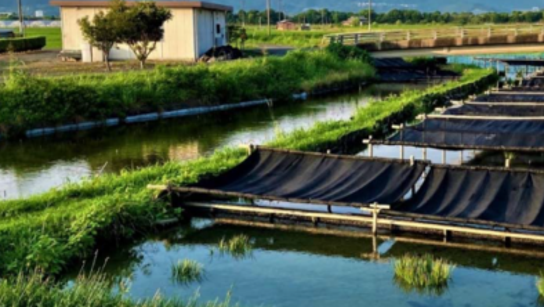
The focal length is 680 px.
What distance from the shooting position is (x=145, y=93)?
26.2 meters

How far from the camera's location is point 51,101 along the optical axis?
23.2m

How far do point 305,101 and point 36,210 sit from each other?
21771 millimetres

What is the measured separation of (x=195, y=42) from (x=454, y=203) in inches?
1142

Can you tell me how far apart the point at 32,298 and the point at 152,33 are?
26287 millimetres

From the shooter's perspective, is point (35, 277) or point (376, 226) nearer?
point (35, 277)

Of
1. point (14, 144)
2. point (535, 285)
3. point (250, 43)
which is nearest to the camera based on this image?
point (535, 285)

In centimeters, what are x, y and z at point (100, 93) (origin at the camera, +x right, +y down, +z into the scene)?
(-611, -215, 2472)

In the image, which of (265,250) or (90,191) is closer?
(265,250)

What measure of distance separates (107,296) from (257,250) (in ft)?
13.3

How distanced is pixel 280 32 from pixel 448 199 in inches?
2240

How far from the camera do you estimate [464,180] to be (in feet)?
35.9

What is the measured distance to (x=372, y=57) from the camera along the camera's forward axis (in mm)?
45590

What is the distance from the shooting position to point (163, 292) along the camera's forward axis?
9073 millimetres

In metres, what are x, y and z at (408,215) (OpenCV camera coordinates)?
(2.10, 0.95, 10.34)

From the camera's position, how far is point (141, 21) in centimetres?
3073

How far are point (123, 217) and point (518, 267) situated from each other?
20.3 feet

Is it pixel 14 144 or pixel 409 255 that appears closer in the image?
pixel 409 255

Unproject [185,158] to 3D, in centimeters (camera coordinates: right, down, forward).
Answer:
(-229, 13, 1834)

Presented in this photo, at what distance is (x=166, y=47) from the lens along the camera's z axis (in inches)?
1511

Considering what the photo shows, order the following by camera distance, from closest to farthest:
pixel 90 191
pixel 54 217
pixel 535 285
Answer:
pixel 535 285 < pixel 54 217 < pixel 90 191

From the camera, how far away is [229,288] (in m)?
9.18

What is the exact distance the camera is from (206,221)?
40.3 ft
